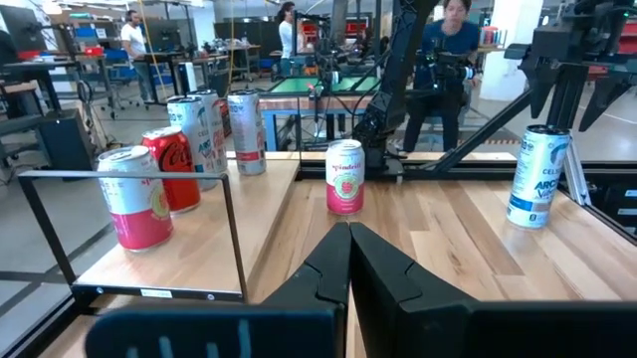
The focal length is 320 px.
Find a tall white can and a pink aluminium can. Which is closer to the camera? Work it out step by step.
Tall white can: pixel (213, 103), depth: about 58.4 cm
Pink aluminium can: pixel (345, 154), depth: about 51.9 cm
Depths: 51.9 < 58.4
Answer: pink aluminium can
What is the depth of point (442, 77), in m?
1.697
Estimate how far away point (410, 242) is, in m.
0.490
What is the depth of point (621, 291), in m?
0.383
